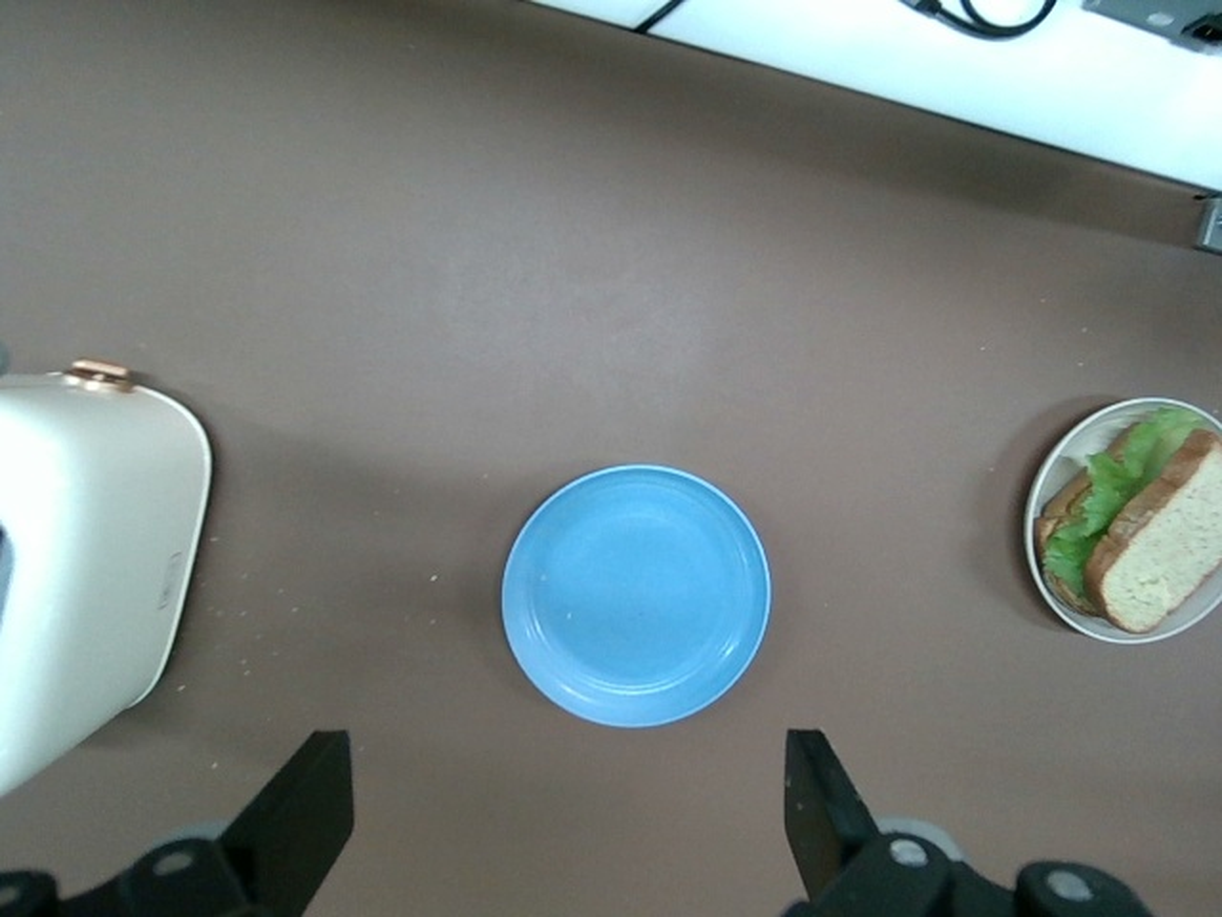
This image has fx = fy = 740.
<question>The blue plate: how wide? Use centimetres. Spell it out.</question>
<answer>twenty centimetres</answer>
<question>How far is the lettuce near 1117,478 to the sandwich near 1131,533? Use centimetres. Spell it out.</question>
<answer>five centimetres</answer>
